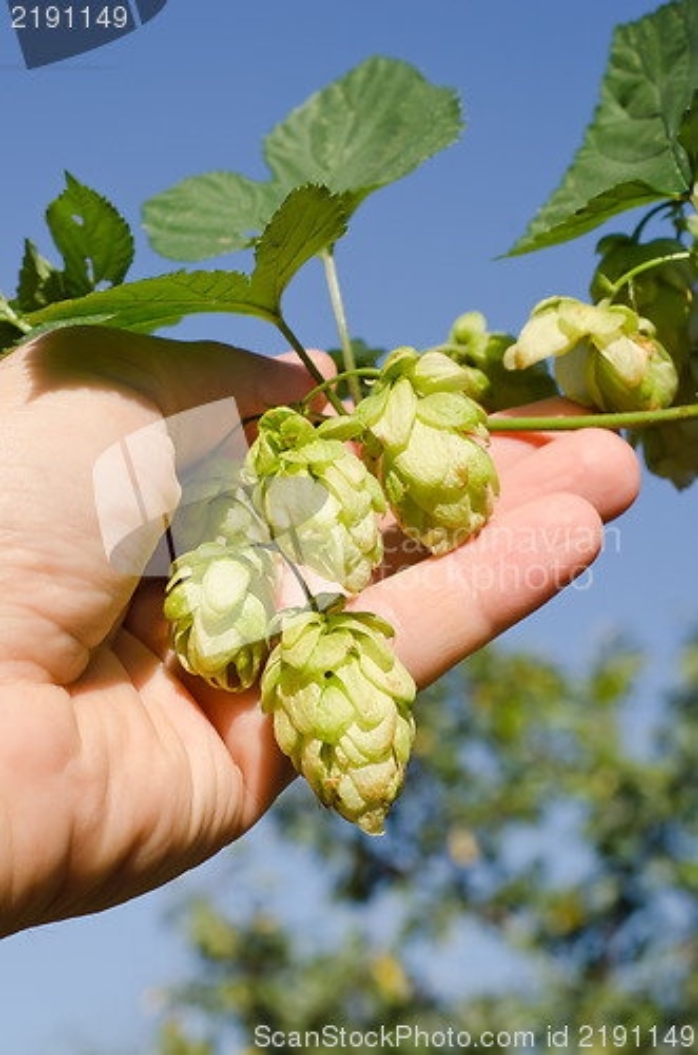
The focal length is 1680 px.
[request] Camera distance of the green leaf at (313, 152)? No need to be exact.
[reply] 36 cm
[request] How far from the camera would you say the green hop cone at (342, 710) is? No need to be exact.
[reply] 26 cm
[request] what's the real distance the green stem at (340, 321) to the green leaf at (313, 152)
No need to be exact.
[reply] 5 cm
[request] the depth at the spot at pixel (599, 157)? No need to be exact.
[reply] 35 cm
[request] How much distance separates the camera from the green stem at (340, 321)? No need to be exact.
[reply] 34 cm
